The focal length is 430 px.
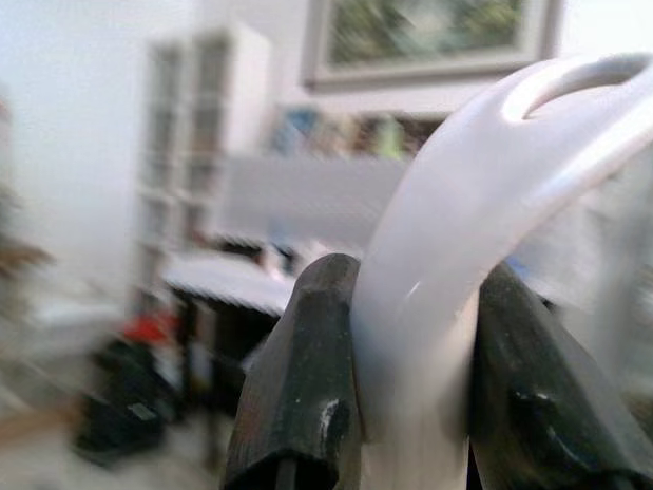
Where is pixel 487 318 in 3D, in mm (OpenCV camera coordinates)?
(25, 11, 63)

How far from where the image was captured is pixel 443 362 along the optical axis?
63 millimetres

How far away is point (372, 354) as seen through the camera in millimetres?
66

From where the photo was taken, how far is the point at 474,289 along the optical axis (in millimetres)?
60

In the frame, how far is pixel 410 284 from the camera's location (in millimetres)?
60

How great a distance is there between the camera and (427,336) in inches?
2.42

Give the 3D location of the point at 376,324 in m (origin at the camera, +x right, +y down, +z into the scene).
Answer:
(0.008, 0.012, 0.064)

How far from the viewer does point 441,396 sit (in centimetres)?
6.5

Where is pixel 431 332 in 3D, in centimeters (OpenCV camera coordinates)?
(1.5, 1.3, 6.1)

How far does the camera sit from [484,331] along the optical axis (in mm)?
63

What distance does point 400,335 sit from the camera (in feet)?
0.204

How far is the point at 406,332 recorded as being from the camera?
62 mm
